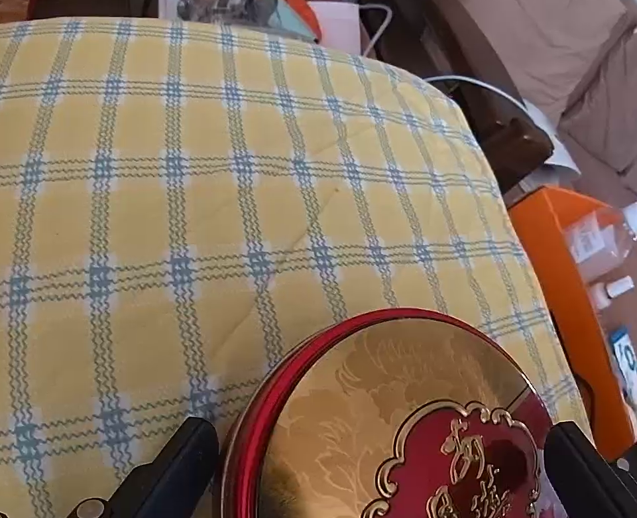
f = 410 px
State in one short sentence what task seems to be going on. The gripper seems to be reaching for or handling a round tin on the table.
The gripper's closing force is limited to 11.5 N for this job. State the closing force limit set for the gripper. 11.5 N
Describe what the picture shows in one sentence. A round red and gold tin sits between two black gripper fingers on a table covered with a yellow and blue checked cloth, with an orange box of bottles to the right.
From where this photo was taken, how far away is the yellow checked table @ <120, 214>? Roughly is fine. 0.14 m
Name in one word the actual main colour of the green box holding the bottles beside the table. Orange
